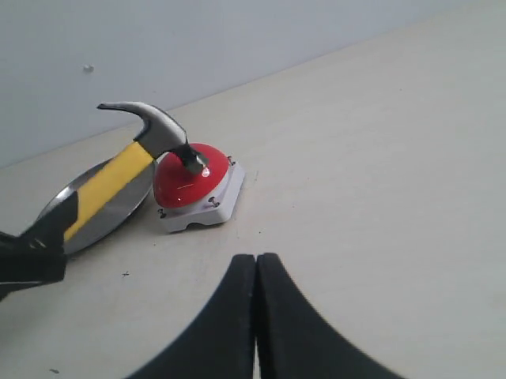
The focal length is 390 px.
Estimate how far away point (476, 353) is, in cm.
23.1
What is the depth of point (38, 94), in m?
0.79
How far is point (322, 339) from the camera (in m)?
0.07
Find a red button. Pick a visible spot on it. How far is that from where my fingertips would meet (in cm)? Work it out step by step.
Where the fingertips would meet: at (257, 283), depth ~ 12.0 cm
Red button: at (178, 189), depth ~ 41.1 cm
Forward = object depth - fingertip depth = 41.1 - 12.0 = 29.1 cm
Right of the fingertips ~ -7.9 cm
Down from the fingertips ~ -1.8 cm
Distance = sqrt(forward**2 + right**2 + down**2) = sqrt(29.1**2 + (-7.9)**2 + (-1.8)**2) = 30.2 cm
